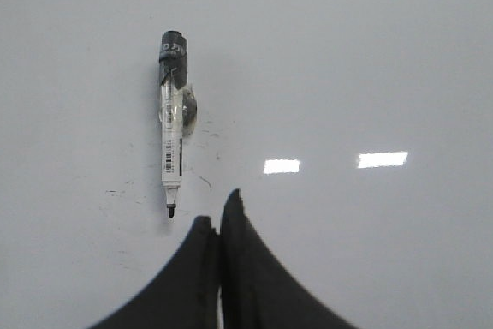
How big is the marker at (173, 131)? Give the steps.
Real size: about 13.8 cm
Edge pixels: (173, 31), (173, 216)
Size in the image = 216 - 31 = 185 px
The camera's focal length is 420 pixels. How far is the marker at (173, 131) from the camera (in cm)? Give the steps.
Depth = focal length * real size / size in the image = 420 * 13.8 / 185 = 31.3 cm
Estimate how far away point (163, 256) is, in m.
0.324
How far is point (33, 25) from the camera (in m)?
0.346
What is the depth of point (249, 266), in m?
0.091
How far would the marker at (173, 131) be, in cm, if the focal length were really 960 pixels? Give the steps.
Depth = focal length * real size / size in the image = 960 * 13.8 / 185 = 71.6 cm
